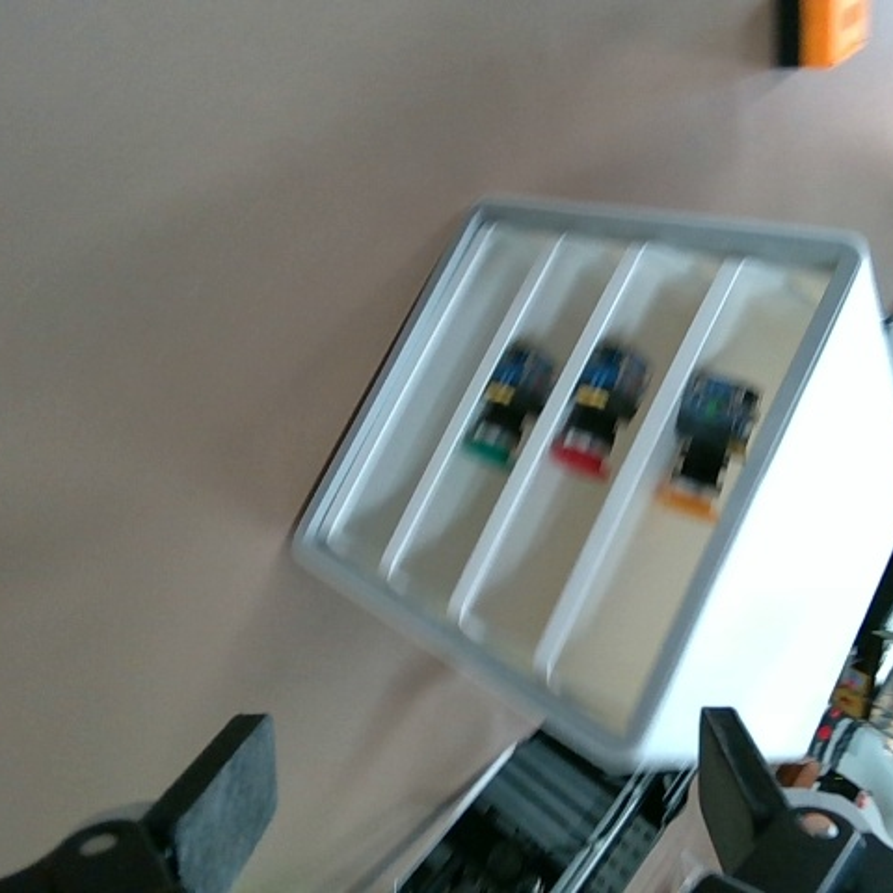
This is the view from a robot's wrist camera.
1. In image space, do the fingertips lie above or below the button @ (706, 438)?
Below.
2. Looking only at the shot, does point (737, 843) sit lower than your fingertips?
Yes.
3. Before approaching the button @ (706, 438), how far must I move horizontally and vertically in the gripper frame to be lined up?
Right 10.1 cm, up 5.1 cm.
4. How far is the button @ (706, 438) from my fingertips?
25.6 cm.
